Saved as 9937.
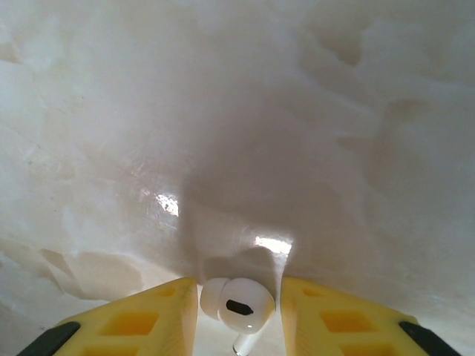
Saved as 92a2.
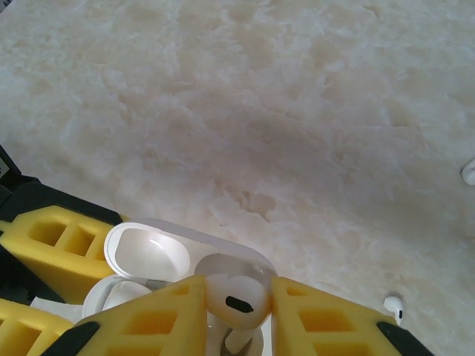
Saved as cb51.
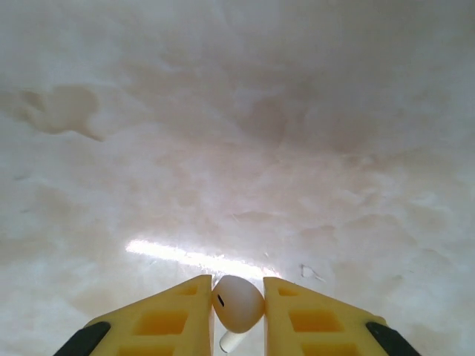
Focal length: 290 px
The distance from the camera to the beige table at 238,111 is 15 cm.
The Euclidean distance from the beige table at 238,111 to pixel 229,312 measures 10 cm.
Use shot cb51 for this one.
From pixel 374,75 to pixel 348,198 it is 6 cm.
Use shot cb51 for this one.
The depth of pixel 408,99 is 14 cm.
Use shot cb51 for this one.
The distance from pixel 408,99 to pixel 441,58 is 2 cm.
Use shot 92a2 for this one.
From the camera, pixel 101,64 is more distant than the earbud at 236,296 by 33 cm.
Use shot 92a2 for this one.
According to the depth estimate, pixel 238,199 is 33 cm from the camera.
